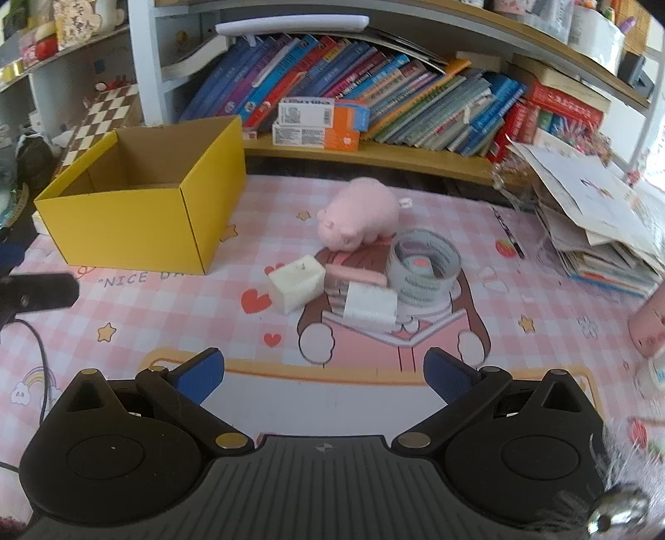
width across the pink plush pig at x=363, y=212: 74 mm.
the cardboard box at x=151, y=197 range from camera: 262 mm.
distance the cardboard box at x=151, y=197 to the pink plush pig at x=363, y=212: 229 mm.
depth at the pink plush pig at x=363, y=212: 345 mm.
